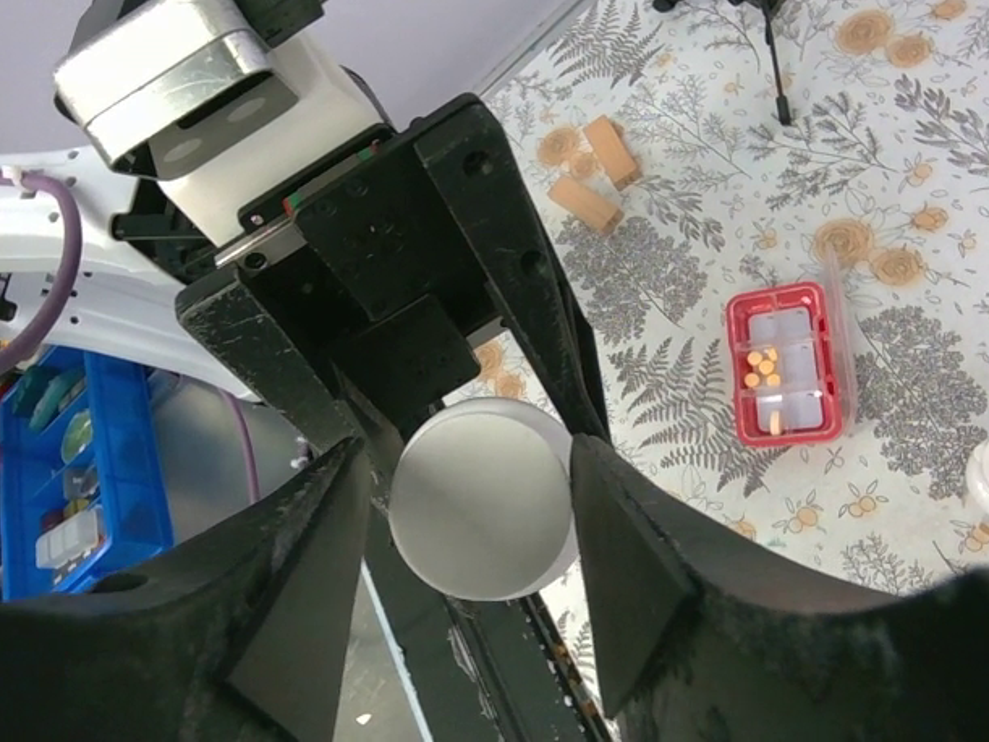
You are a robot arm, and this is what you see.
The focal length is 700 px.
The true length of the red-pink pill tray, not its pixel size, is 115 mm.
